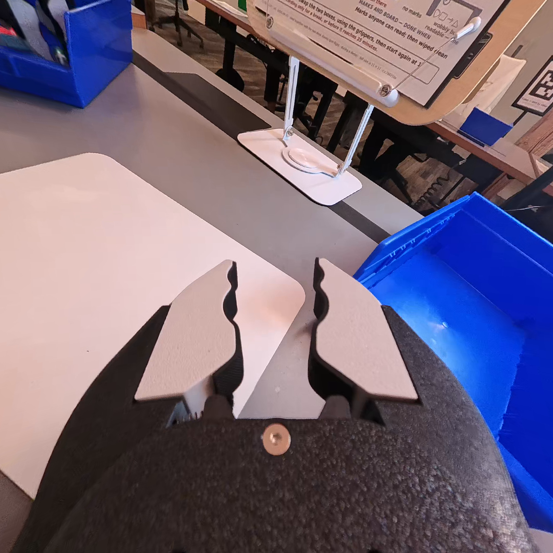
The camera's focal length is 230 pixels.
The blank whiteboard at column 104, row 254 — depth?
21.5 centimeters
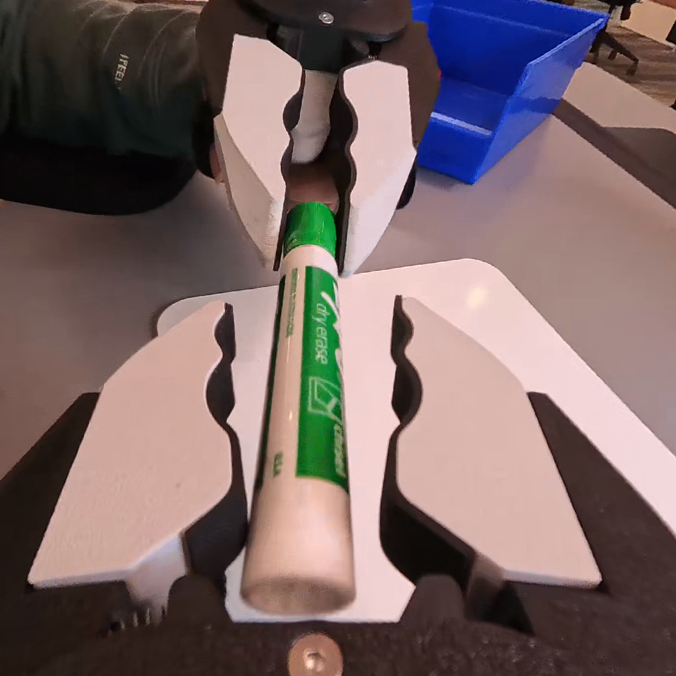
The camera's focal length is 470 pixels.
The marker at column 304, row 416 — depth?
8.9 centimeters
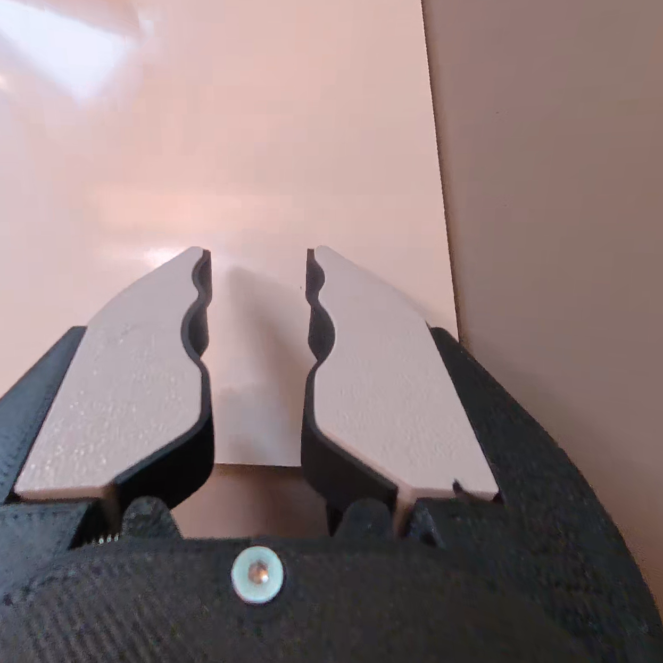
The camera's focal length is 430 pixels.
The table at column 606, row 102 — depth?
14.0 centimeters
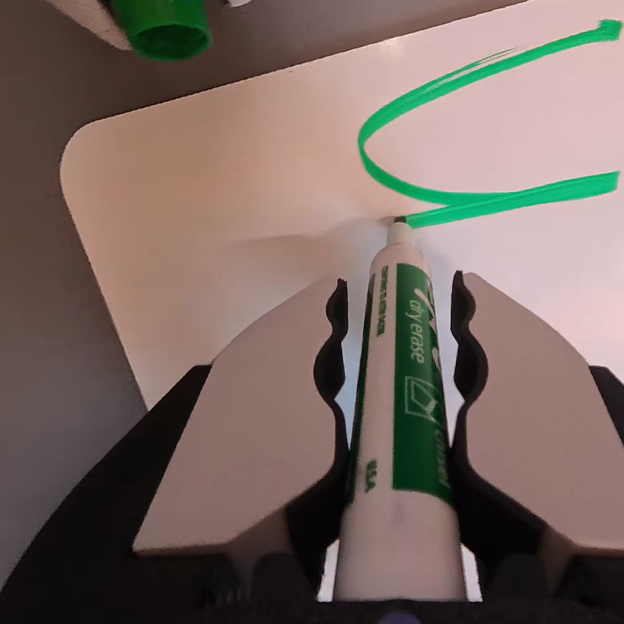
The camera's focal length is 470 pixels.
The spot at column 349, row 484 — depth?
7.3 centimeters
